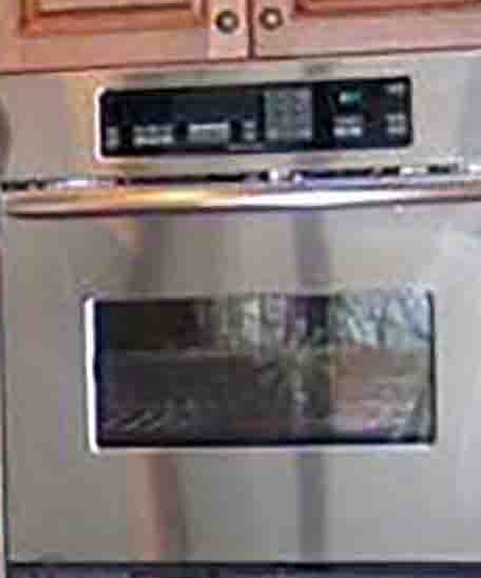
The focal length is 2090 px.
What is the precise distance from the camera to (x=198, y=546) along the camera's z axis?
9.74 feet

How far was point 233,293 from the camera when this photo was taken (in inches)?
116

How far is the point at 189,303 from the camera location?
117 inches

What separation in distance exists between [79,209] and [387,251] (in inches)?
17.5

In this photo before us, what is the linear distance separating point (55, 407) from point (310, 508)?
393 mm

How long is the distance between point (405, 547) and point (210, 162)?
602 millimetres

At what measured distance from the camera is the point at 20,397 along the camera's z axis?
3.01m

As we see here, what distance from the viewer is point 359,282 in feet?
9.54

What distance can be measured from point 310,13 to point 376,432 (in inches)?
23.7

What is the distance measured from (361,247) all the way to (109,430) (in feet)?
1.47

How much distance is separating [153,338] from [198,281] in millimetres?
106

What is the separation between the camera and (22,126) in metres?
3.01

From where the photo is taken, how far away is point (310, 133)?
2930 millimetres

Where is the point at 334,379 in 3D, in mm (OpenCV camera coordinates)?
(132, 126, 2939)

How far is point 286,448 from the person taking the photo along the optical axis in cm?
294

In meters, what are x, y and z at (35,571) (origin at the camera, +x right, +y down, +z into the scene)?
(-0.29, 0.40, 3.01)

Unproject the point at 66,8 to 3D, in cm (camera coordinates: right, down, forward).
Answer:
(-25, -41, 305)

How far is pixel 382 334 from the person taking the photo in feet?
9.56
